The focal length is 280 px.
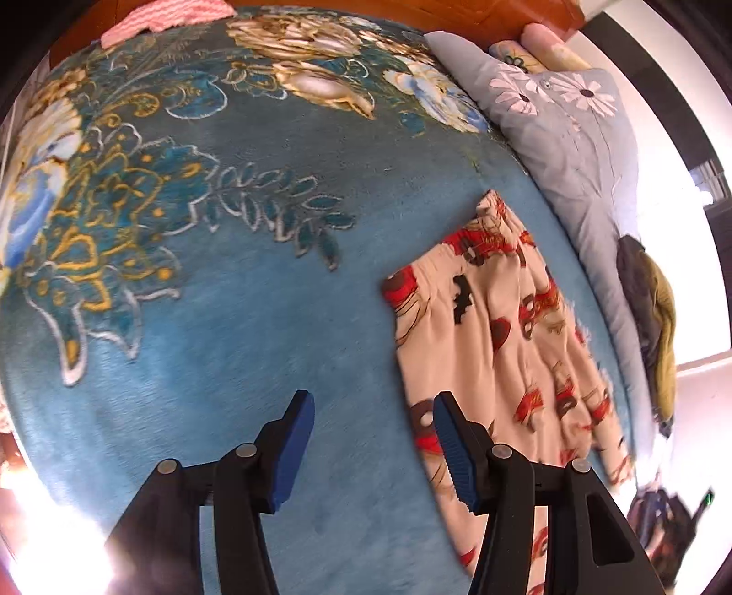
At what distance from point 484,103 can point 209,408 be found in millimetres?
572

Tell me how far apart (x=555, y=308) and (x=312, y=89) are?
34.5 cm

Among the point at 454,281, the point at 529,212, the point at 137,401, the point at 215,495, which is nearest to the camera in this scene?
the point at 215,495

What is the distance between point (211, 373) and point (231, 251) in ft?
0.230

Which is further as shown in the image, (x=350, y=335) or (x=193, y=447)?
(x=350, y=335)

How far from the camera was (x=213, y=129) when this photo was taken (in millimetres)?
157

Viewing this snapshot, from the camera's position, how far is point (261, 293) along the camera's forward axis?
149 millimetres

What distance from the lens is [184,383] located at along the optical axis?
11.8cm

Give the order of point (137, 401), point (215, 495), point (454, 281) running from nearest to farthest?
point (215, 495) → point (137, 401) → point (454, 281)

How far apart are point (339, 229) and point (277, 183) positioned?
5.6 cm

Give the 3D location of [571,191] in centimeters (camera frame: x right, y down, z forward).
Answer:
(33.5, -21.7, 34.4)

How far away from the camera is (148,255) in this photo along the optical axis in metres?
0.120

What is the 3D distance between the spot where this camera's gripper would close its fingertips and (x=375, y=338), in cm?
5.1

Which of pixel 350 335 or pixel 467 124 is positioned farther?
pixel 467 124

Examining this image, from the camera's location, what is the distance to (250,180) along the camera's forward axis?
16.2 cm

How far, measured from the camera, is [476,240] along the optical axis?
0.218 m

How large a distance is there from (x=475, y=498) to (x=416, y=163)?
27.4 cm

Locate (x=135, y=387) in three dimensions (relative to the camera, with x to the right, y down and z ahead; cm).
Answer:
(-12.2, 3.4, 10.5)

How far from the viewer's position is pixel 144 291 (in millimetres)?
116

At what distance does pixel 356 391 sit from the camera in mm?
160

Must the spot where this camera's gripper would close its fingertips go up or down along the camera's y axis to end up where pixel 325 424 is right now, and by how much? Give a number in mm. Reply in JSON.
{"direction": "down", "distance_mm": 22}

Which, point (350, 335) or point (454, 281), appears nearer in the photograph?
point (350, 335)

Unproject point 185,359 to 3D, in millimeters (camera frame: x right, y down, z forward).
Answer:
(-95, 20, 121)

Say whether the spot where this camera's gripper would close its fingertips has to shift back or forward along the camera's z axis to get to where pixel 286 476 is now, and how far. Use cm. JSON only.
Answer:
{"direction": "back", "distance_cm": 5.7}

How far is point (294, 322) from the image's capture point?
0.154m

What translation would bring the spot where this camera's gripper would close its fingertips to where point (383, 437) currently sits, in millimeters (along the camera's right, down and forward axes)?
(8, 35, 30)

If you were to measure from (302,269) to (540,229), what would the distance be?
34.2 cm
